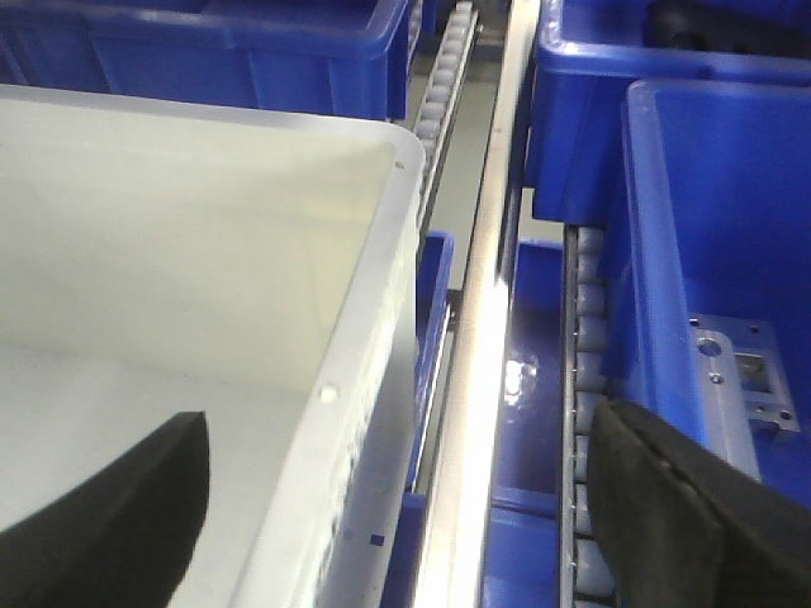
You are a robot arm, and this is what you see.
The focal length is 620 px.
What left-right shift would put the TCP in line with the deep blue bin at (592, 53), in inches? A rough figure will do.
I'd say 5 in right.
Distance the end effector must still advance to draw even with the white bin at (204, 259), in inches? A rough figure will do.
Around 9 in to go.
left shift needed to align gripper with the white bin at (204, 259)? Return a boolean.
True
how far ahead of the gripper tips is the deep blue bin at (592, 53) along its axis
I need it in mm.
383 mm along the approach axis.
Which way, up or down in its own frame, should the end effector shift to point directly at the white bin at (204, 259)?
It's down.
